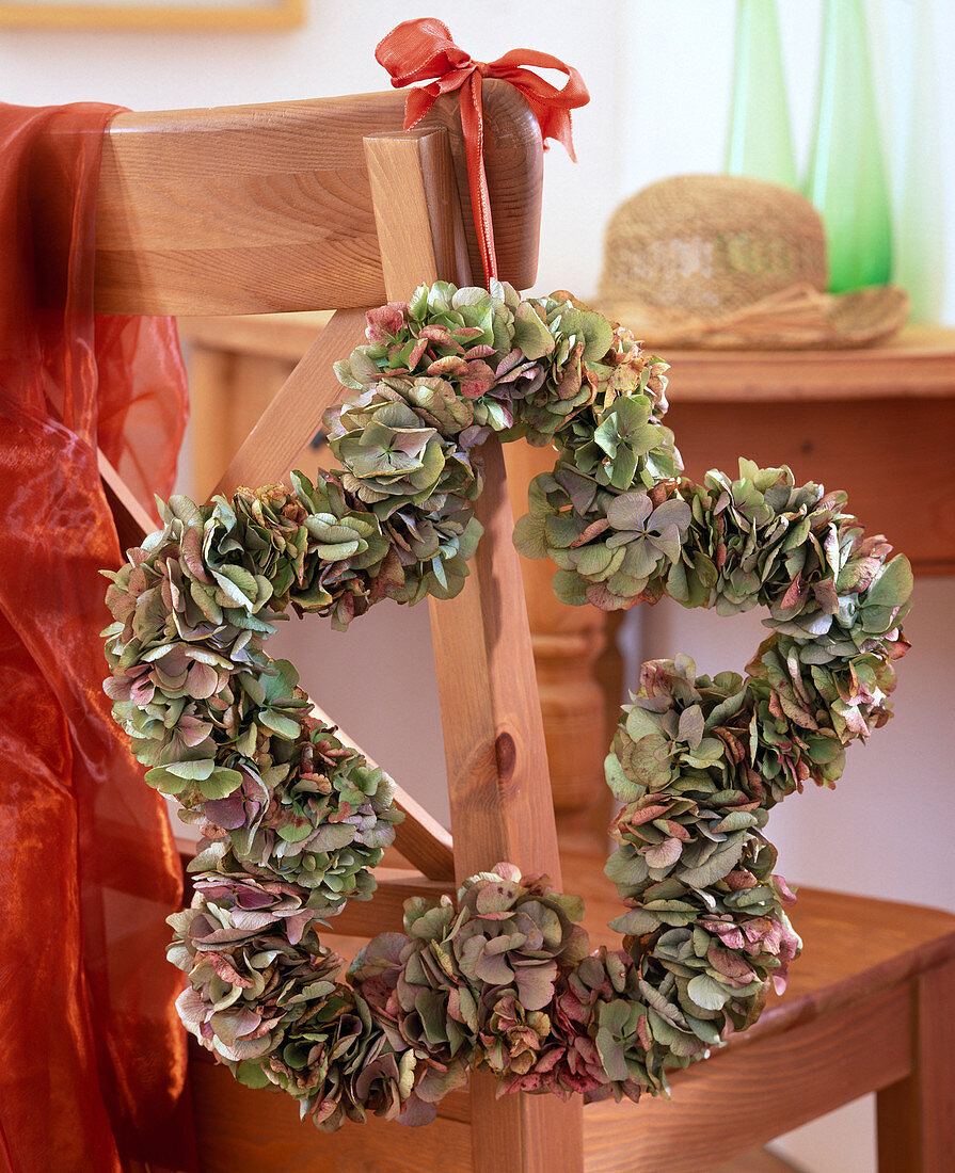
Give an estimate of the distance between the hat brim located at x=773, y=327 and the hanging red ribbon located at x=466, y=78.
about 73.1 cm
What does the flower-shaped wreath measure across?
about 34.6 cm
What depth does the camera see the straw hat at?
about 162.5 cm
